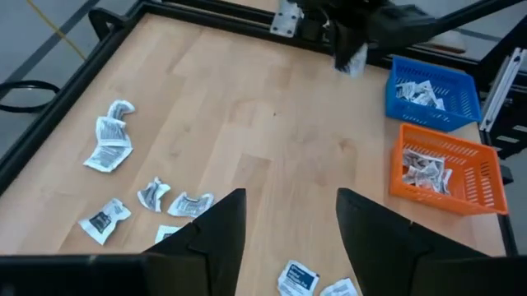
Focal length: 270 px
In 3D, how far are the fingertips from the small white packet at (97, 225) (mm)? Reply in plain English.
approx 344 millimeters
